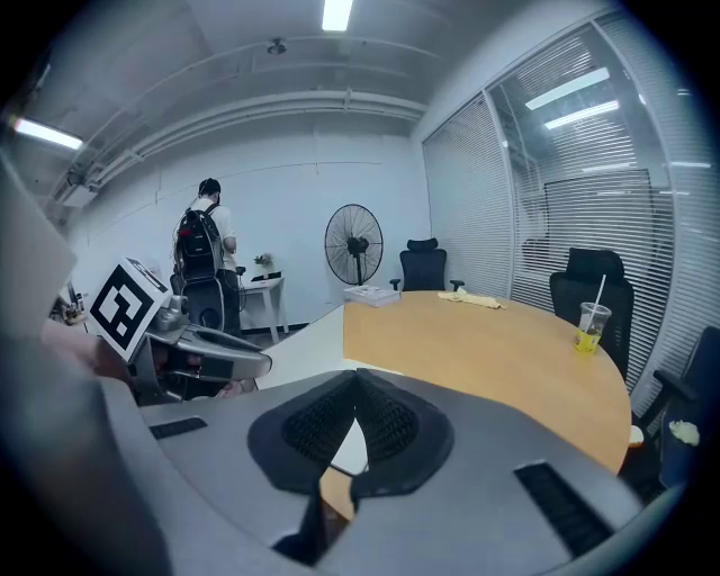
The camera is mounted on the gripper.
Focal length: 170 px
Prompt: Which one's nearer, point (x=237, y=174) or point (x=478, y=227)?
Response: point (x=478, y=227)

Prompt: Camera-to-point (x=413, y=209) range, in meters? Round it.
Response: roughly 2.1m

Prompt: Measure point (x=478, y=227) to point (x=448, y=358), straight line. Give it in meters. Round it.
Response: roughly 1.4m

